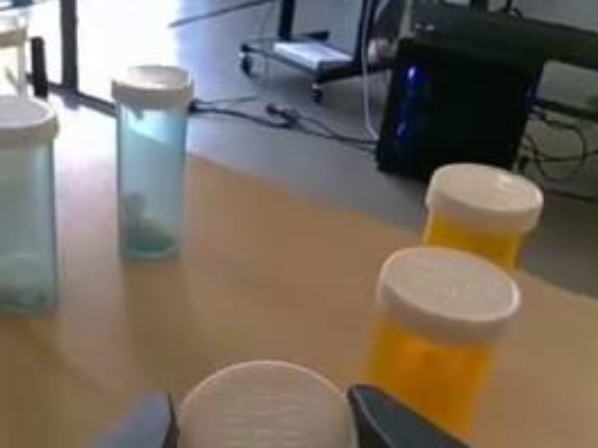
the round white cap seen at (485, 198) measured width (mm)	26
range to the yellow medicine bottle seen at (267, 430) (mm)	99
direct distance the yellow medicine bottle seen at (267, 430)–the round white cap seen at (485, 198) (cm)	10
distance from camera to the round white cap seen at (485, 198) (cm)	17
